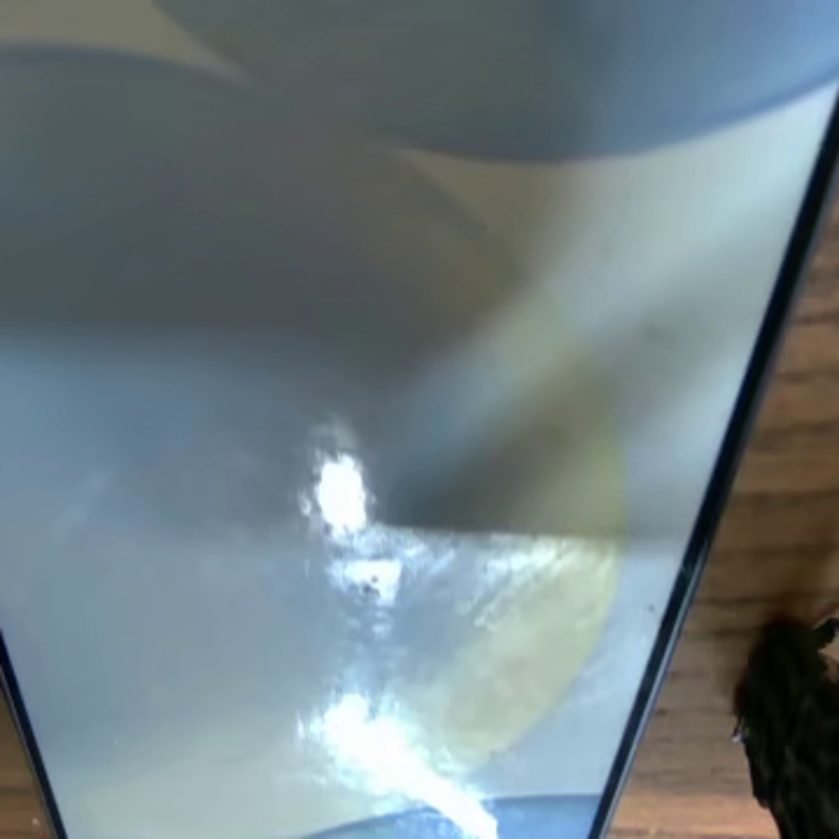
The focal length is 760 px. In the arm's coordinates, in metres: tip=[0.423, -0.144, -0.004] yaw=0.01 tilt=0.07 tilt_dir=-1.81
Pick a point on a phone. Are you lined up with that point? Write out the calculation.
Phone: pixel (334, 264)
Spot straight below the gripper: (333, 689)
Gap right in the image ≈ 0.000 m
Gap up in the image ≈ 0.057 m
Image right, in the arm's axes = (cos(yaw), sin(yaw)) = (cos(0.01), sin(0.01)) = (1.000, 0.010)
Image up, in the arm's axes = (-sin(yaw), cos(yaw)) = (-0.010, 1.000)
Move = gap right * image right + gap up * image up = 0.000 * (1.000, 0.010) + 0.057 * (-0.010, 1.000) = (-0.001, 0.057) m
Goal = tip + move = (0.423, -0.144) + (-0.001, 0.057) = (0.422, -0.087) m
Distance to move = sqrt((-0.001)^2 + 0.057^2) = 0.057 m
Lined up (within 0.02 m)? 0.057 >= 0.02, so no
